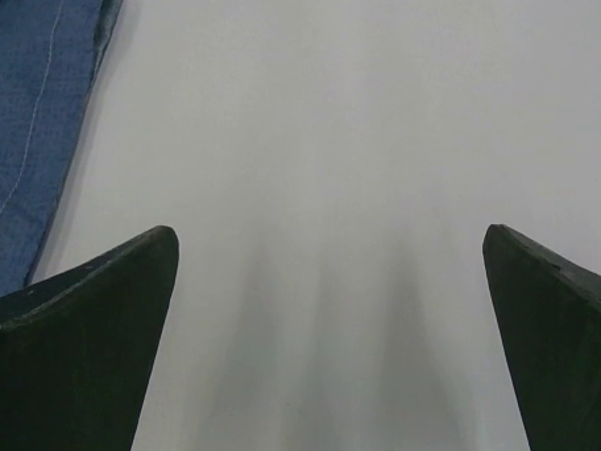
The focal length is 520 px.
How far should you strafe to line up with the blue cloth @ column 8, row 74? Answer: 16.2 cm to the left
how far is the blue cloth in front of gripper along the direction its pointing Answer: About 11.9 cm
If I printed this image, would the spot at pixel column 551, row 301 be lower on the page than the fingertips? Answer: Yes
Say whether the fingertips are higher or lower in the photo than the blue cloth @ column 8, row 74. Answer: Lower
